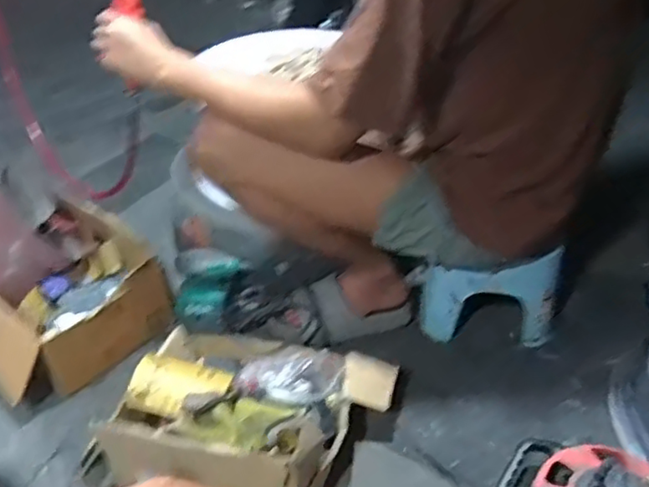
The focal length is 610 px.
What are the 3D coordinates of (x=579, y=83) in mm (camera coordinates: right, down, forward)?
(392, -247, 961)

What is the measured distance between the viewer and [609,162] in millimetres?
1572

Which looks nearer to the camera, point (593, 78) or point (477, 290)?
point (593, 78)

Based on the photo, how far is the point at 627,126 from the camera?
4.731 feet

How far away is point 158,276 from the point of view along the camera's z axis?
3.693 ft

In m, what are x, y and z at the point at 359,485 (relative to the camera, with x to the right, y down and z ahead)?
(0.053, 0.370, 0.942)

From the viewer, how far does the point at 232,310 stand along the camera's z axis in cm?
116.7

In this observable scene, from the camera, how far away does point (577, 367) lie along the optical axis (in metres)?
1.074

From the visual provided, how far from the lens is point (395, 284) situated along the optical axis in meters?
1.147

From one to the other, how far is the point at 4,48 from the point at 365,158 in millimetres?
792

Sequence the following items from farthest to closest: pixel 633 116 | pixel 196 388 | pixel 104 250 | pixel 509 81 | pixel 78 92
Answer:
1. pixel 78 92
2. pixel 633 116
3. pixel 104 250
4. pixel 509 81
5. pixel 196 388

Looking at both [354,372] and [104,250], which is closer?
[354,372]

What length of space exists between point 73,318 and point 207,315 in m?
0.243

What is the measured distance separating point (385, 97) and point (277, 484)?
50.3 cm

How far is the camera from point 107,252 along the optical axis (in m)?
1.256

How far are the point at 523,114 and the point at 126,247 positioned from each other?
2.658 feet

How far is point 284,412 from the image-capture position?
0.879 m

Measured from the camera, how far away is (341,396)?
0.972 m

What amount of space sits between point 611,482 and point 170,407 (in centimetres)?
60.1

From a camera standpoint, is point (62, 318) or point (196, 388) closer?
point (196, 388)

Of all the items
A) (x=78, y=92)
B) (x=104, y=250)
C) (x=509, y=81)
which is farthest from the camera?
(x=78, y=92)

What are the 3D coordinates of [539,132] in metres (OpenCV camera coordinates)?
(0.368, -0.190, 1.069)

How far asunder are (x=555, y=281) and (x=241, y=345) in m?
0.569
